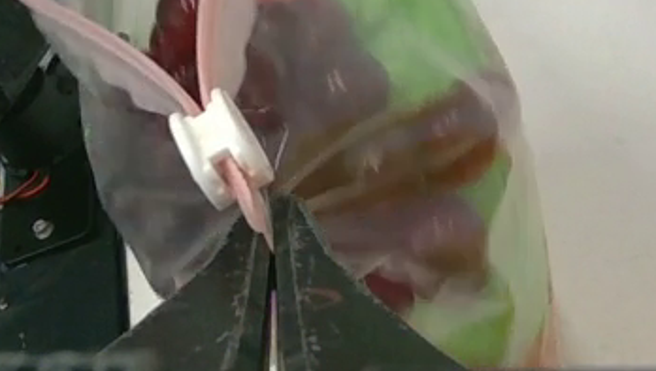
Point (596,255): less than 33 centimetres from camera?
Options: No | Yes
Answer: No
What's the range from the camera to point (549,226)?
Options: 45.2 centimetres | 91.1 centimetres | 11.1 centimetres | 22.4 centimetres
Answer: 45.2 centimetres
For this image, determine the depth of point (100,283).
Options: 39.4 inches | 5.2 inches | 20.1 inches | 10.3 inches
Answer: 20.1 inches
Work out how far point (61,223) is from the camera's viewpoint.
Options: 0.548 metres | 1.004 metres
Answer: 0.548 metres
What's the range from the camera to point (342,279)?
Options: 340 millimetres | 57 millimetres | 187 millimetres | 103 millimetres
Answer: 103 millimetres
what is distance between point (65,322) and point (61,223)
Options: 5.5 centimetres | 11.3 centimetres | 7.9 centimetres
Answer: 7.9 centimetres
